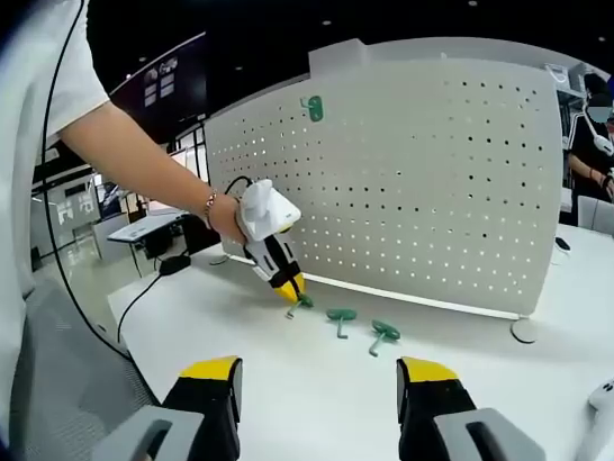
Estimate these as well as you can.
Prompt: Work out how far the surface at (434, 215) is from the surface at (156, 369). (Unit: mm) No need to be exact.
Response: 450 millimeters

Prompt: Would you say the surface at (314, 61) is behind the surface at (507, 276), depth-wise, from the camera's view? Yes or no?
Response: Yes

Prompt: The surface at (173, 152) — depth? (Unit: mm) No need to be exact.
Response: 811 millimeters

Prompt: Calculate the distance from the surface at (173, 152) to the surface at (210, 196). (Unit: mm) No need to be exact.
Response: 658 millimeters

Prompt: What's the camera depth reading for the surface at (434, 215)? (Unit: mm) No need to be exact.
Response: 298 millimeters

